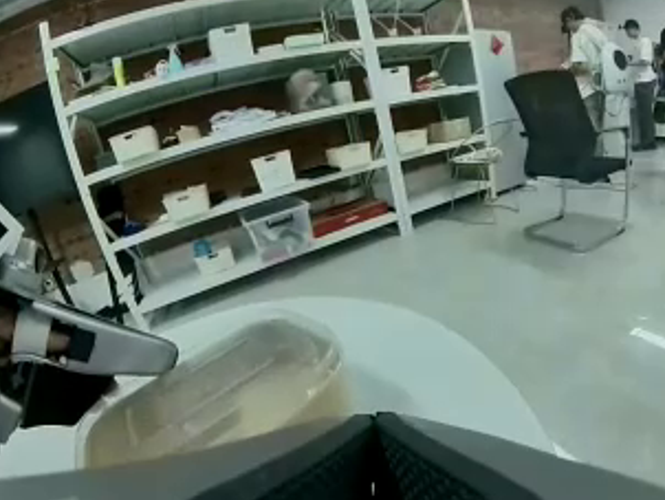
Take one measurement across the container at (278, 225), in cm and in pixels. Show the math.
Actual span ≈ 36.0 cm
Opposite edges: (252, 238), (309, 219)
Span in the image = √((309 − 252)² + (238 − 219)²) = 60 px
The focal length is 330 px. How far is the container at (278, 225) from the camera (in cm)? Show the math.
Depth = focal length × actual span ÷ span in the image = 330 × 36.0 ÷ 60 = 198.0 cm
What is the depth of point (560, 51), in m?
3.47
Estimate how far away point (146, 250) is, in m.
2.13
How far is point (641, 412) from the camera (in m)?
0.73
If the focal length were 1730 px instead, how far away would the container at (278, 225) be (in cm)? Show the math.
Depth = focal length × actual span ÷ span in the image = 1730 × 36.0 ÷ 60 = 1038.0 cm
